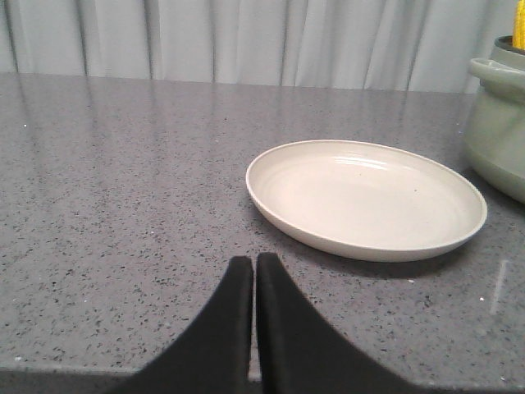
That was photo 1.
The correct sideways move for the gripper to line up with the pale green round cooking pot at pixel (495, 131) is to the right.
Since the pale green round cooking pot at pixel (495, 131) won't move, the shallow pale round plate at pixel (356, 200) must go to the right in the image to meet it.
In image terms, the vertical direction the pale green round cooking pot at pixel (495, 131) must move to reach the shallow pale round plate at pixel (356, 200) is down.
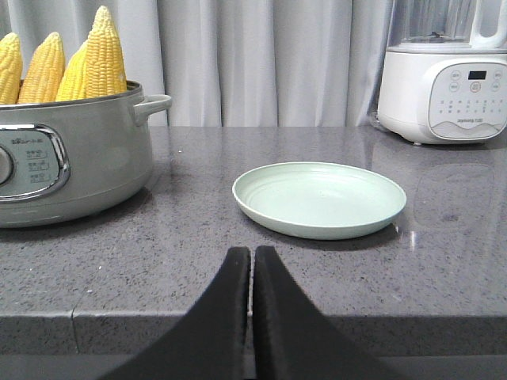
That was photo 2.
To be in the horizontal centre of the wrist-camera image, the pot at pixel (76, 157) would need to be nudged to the right.
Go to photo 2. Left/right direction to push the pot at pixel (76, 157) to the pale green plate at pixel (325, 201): right.
